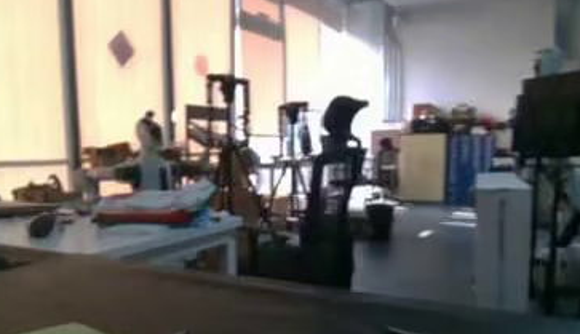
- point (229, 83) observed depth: 315 cm.
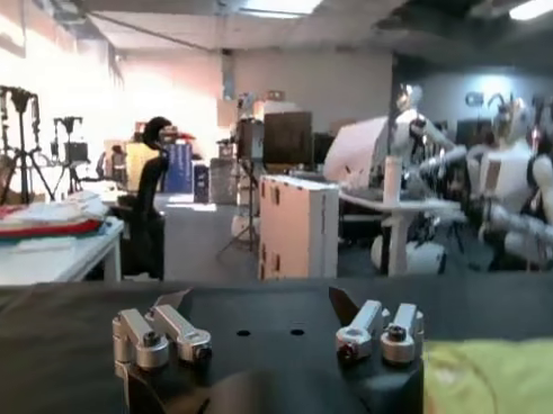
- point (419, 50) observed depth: 769 cm.
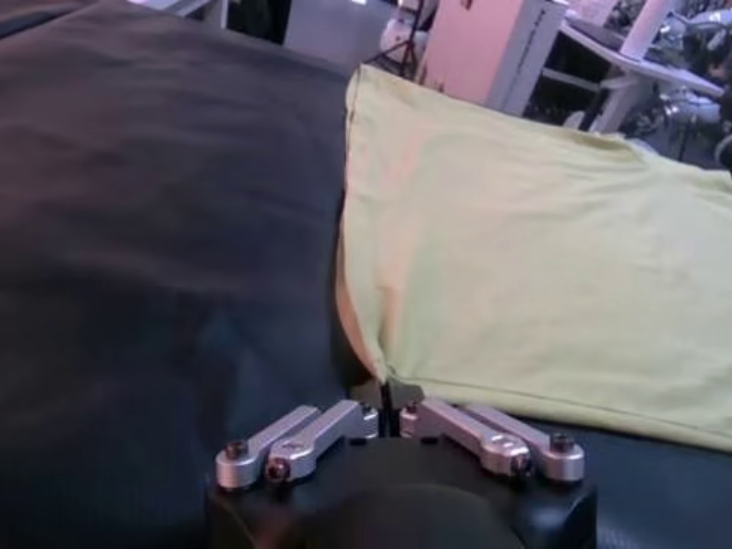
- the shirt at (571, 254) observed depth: 38 cm.
